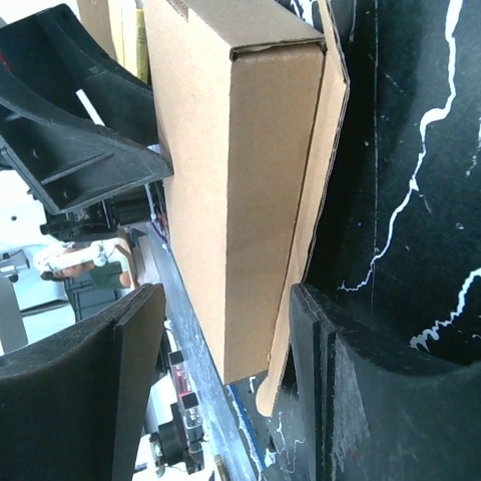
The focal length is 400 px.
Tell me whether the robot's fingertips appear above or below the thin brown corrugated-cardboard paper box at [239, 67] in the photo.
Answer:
below
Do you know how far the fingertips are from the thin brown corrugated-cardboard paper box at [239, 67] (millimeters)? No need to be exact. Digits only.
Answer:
78
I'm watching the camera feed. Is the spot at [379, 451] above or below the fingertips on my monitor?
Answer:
below
